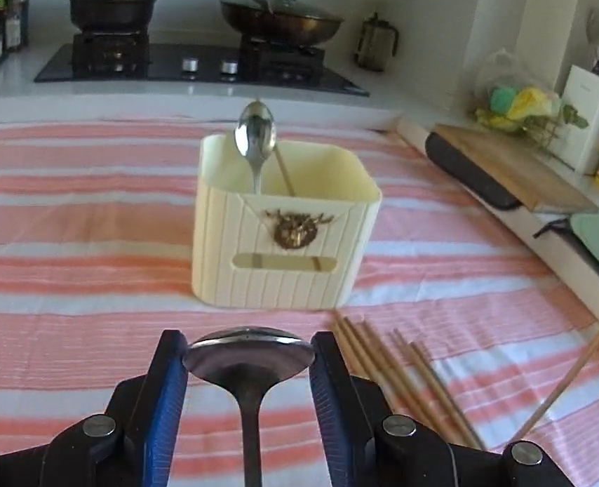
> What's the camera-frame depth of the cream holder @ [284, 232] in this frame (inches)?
14.4 in
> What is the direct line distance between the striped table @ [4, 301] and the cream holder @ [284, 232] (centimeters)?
27.1 cm
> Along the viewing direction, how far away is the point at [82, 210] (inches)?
18.9 in
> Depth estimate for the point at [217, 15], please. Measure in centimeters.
119.5 cm
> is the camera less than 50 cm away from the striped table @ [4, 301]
Yes
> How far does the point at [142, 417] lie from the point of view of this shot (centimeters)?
7.4 cm
